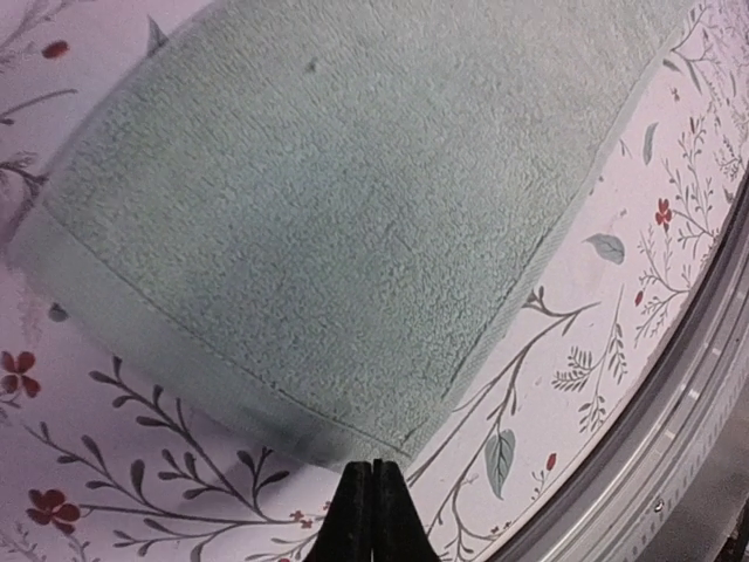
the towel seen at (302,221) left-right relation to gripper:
Left.
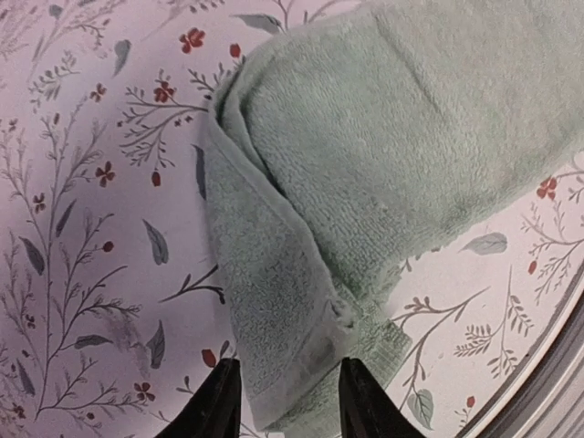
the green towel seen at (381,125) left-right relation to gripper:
Right.
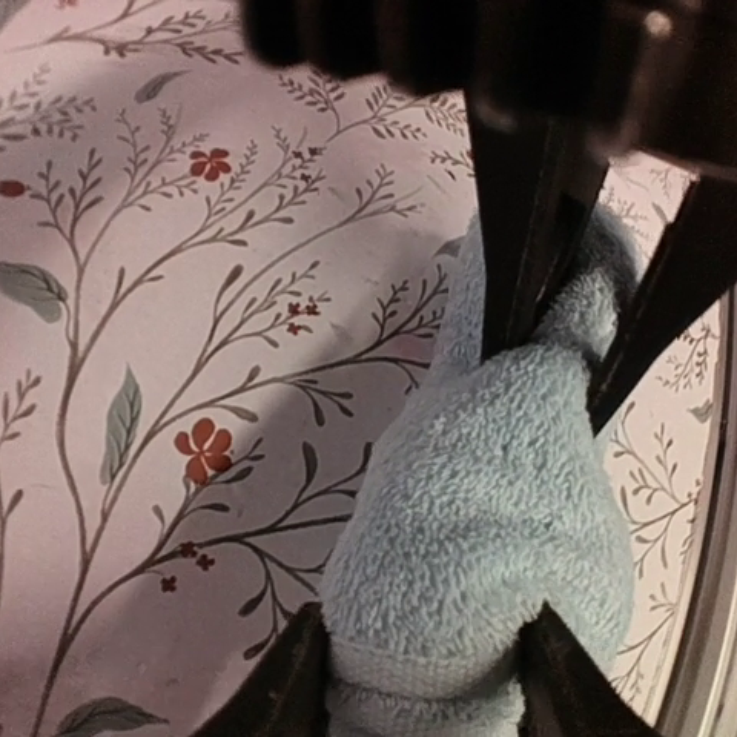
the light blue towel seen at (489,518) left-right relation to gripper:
Right.
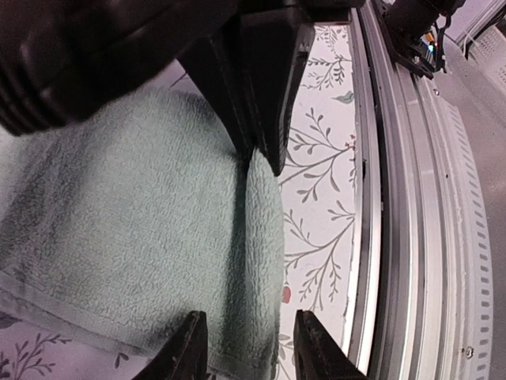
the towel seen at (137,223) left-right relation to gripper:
Left.
